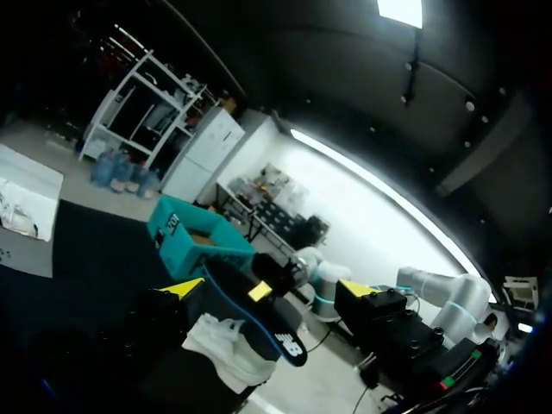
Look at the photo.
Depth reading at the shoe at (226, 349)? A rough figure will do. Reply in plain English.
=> About 0.3 m.
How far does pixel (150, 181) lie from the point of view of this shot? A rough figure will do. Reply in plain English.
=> I'd estimate 2.2 m.
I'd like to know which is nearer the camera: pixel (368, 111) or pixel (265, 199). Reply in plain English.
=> Pixel (368, 111) is nearer the lens.
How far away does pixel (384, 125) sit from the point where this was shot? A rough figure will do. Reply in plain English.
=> About 2.4 m.
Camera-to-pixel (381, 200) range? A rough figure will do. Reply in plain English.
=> Close to 2.9 m.
